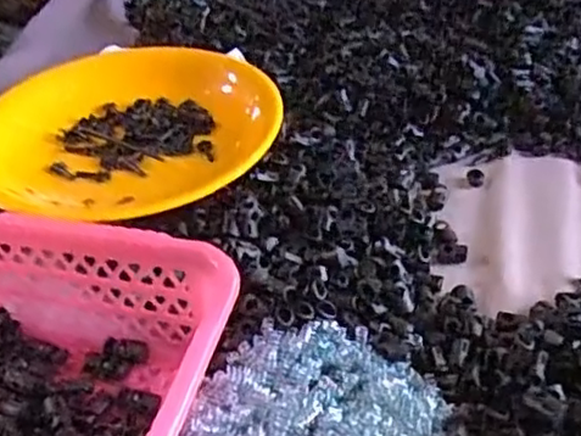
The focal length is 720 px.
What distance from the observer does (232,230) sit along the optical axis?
0.485 m

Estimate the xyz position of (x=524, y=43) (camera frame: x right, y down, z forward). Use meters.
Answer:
(0.200, -0.150, 0.617)

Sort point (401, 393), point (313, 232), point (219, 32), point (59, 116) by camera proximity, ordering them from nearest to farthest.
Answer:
point (401, 393) < point (313, 232) < point (59, 116) < point (219, 32)

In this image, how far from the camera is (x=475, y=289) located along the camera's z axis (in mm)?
465

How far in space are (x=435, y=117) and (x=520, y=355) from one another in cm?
25.1

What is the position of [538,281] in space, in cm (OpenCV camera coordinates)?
(16.1, 4.1, 46.7)

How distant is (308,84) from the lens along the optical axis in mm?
624

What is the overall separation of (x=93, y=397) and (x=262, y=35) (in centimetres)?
39.9

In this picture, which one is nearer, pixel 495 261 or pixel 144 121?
pixel 495 261

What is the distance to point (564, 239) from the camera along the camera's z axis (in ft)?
1.625

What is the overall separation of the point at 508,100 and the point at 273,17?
0.253 metres

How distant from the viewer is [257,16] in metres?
0.718

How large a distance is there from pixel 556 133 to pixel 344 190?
0.185m

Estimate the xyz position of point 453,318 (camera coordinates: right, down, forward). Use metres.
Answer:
(0.099, 0.061, 0.437)

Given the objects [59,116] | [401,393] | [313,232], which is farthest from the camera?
[59,116]

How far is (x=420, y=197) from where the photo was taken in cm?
52.7

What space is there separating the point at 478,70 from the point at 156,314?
13.41 inches

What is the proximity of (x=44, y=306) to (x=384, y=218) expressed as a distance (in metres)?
0.233

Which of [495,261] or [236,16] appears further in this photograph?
[236,16]

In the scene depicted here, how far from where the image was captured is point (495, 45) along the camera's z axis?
0.618 meters

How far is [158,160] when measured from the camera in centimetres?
58.9

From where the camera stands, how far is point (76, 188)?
0.571 meters

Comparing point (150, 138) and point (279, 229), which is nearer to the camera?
point (279, 229)
